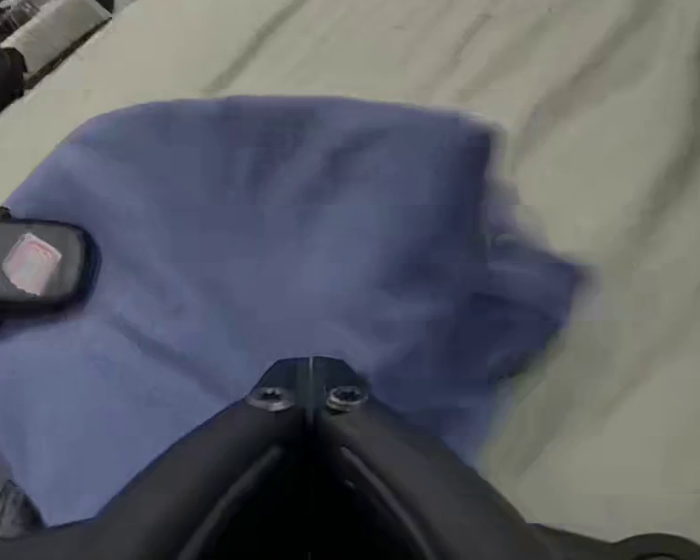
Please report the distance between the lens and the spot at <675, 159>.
15.7 cm
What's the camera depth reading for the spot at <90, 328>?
16.6 cm
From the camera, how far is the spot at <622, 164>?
16.7 cm
